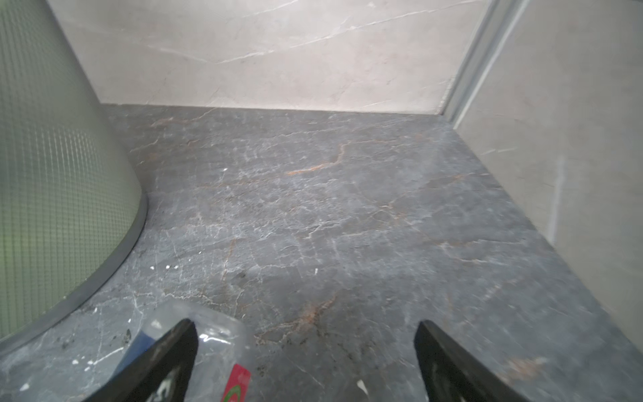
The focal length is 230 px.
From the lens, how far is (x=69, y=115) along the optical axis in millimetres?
155

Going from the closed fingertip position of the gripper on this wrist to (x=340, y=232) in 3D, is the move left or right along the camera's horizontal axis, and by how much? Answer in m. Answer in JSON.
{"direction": "right", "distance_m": 0.036}

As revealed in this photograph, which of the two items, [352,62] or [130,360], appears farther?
[352,62]

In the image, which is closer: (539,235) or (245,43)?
(539,235)

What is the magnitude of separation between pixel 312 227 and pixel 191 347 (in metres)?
0.165

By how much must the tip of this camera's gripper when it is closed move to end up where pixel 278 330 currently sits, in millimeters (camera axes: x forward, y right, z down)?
(84, -21, 45)

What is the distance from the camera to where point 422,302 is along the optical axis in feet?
0.649

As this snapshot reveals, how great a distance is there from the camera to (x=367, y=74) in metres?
0.409

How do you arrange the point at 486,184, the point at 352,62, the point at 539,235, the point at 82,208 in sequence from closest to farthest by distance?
the point at 82,208 → the point at 539,235 → the point at 486,184 → the point at 352,62

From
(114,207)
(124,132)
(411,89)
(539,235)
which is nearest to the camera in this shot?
(114,207)

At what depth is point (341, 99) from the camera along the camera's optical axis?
0.438 m

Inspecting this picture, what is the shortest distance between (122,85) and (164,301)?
1.322 feet

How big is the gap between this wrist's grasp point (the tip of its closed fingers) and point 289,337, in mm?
95

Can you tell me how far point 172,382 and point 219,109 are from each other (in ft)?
1.313

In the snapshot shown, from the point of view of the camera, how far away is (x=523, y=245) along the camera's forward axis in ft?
0.798

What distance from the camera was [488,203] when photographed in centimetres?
28.1

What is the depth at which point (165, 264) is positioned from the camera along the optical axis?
20.9 centimetres

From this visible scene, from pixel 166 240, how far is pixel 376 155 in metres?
0.285

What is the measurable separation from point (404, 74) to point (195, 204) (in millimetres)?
407

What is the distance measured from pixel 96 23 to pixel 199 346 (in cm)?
46.3

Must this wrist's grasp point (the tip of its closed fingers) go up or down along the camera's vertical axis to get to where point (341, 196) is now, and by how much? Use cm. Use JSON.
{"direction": "up", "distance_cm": 5.5}

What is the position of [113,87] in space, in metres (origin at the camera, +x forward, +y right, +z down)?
(0.402, -0.345, -0.189)

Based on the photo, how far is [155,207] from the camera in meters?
0.252

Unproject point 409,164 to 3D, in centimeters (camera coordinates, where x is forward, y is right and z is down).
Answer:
(32.4, 14.7, -4.8)

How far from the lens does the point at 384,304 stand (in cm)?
19.5

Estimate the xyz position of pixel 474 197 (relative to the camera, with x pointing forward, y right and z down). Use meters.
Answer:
(0.288, 0.215, -0.004)
